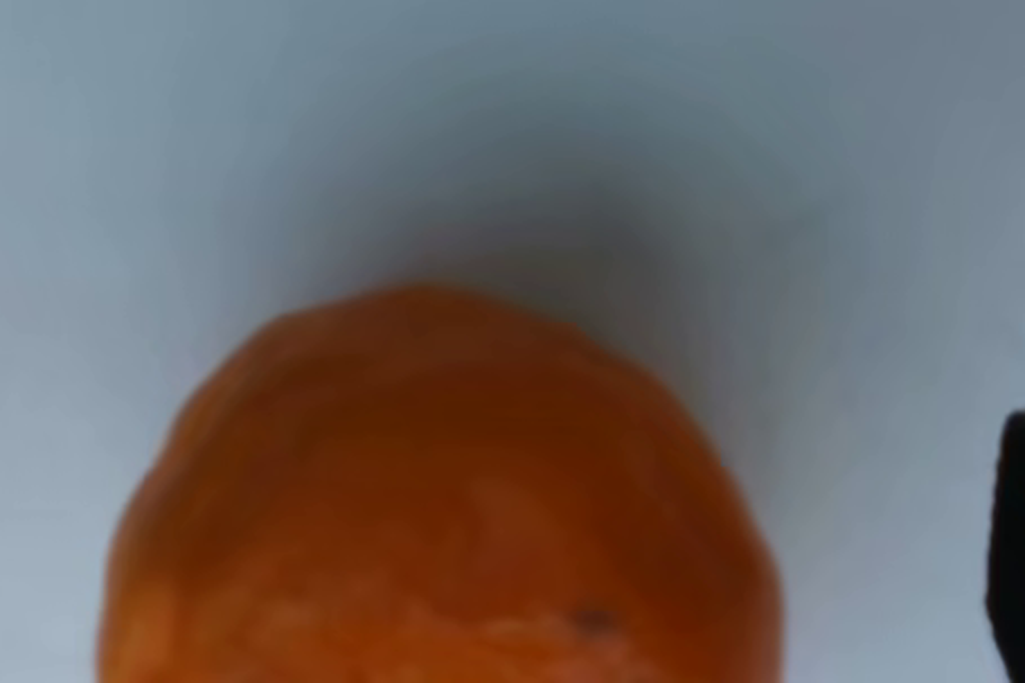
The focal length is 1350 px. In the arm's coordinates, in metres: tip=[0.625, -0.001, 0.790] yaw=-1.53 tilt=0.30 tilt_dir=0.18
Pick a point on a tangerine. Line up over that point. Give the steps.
Tangerine: pixel (442, 501)
Spot straight below the gripper: (482, 466)
Gap right in the picture: about -0.004 m
Gap up in the picture: about -0.004 m
Picture right, in the arm's axes = (cos(yaw), sin(yaw)) = (cos(-1.53), sin(-1.53)) = (0.041, -0.999)
Picture up, in the arm's axes = (-sin(yaw), cos(yaw)) = (0.999, 0.041)
Move = gap right * picture right + gap up * picture up = -0.004 * (0.041, -0.999) + (-0.004) * (0.999, 0.041) = (-0.004, 0.004) m
Goal = tip + move = (0.625, -0.001) + (-0.004, 0.004) = (0.621, 0.003) m
Length of the move = sqrt((-0.004)^2 + 0.004^2) = 0.006 m
Lined up to begin with (within 0.02 m)? 0.006 < 0.02, so yes
